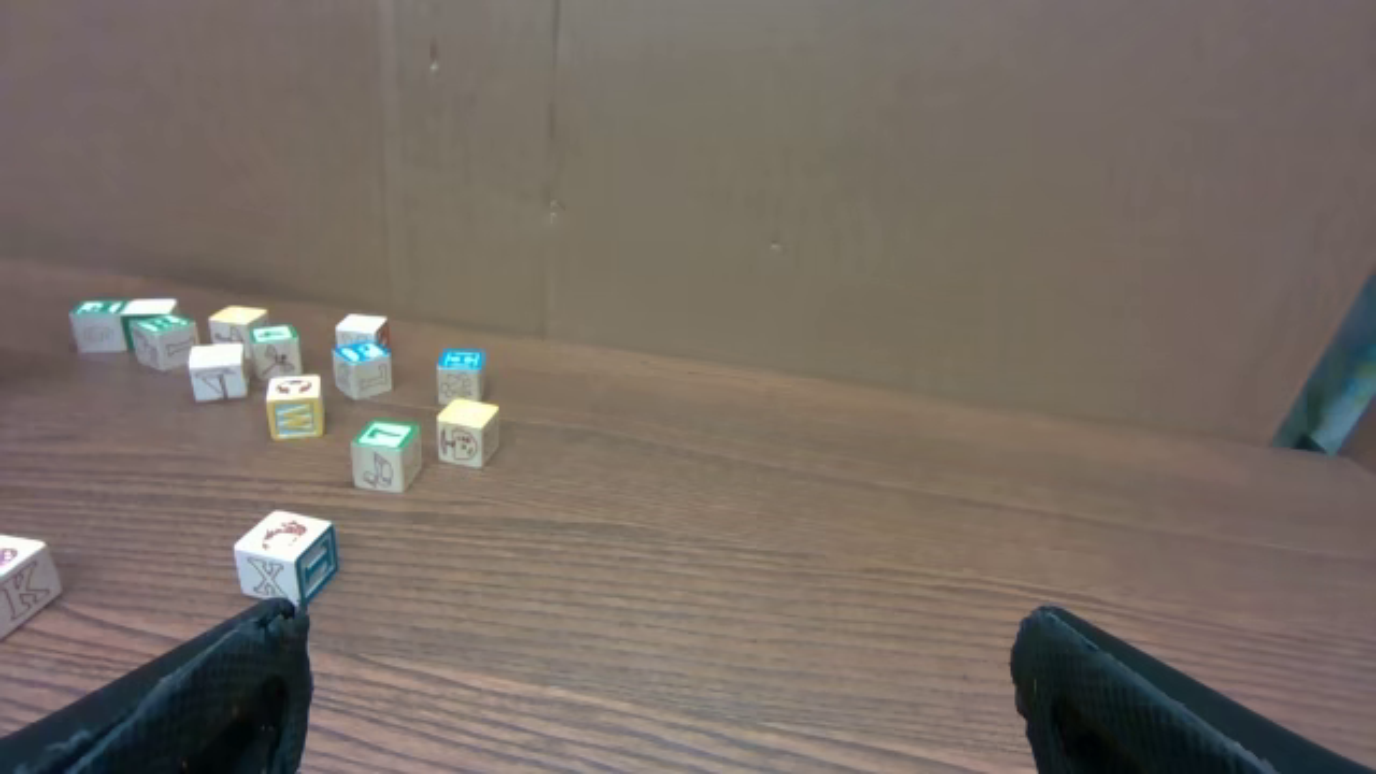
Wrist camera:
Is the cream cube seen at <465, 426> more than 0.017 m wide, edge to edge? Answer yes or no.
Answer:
yes
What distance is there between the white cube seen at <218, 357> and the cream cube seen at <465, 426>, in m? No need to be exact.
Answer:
about 0.19 m
